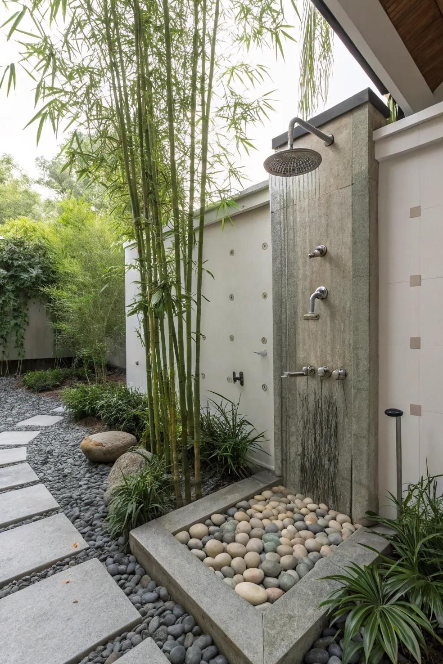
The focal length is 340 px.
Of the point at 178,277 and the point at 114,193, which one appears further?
the point at 114,193

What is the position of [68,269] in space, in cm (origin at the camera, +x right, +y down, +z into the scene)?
(-228, -94, 505)

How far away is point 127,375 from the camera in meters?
4.48

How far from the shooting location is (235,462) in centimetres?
238

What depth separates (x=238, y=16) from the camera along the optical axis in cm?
201

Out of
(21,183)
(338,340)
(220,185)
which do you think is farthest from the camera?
(21,183)

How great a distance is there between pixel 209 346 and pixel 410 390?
170cm

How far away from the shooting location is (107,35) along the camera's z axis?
68.1 inches

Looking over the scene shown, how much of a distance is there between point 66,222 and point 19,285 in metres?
1.45

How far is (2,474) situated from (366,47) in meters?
3.34

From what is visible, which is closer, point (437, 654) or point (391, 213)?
point (437, 654)

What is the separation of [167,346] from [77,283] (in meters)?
2.48

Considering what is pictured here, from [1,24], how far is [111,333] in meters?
4.14

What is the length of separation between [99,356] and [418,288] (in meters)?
4.65

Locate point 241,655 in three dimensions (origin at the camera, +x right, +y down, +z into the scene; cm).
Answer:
(6, 101, 107)

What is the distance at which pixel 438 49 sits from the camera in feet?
5.35

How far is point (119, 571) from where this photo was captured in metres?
1.57

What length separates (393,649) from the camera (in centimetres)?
102

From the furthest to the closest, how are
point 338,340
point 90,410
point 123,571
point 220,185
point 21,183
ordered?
point 21,183 > point 90,410 > point 220,185 > point 338,340 > point 123,571

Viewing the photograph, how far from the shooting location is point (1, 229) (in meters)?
6.31

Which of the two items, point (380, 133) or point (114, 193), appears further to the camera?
point (114, 193)

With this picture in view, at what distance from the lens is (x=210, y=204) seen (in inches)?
94.3

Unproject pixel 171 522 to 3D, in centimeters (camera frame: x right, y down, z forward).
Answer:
(-26, 99, 177)
